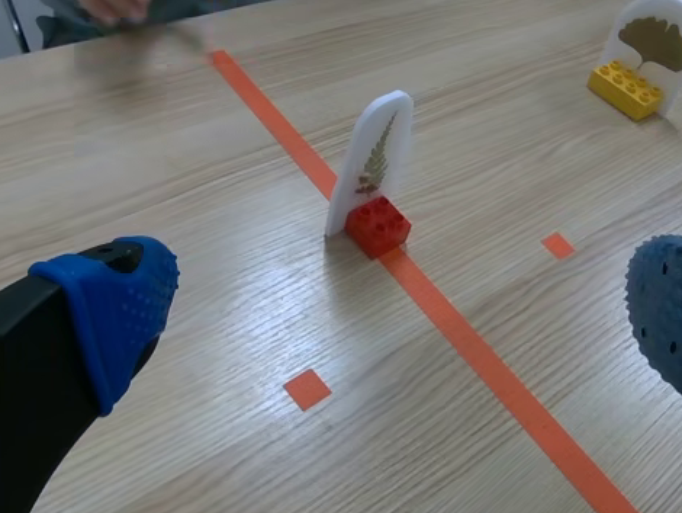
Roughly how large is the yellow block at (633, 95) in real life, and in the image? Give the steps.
Real size ≈ 6.7 cm
Opposite edges: (595, 68), (655, 111)
Size in the image = √((655 - 595)² + (111 - 68)²) = 74 px
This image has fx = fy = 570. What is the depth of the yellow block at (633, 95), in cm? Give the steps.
Depth = focal length · real size / size in the image = 570 · 6.7 / 74 = 51.6 cm
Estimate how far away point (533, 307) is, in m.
0.376
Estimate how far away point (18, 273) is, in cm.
34.2
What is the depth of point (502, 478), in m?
0.303
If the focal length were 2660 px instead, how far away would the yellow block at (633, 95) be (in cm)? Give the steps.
Depth = focal length · real size / size in the image = 2660 · 6.7 / 74 = 240.8 cm
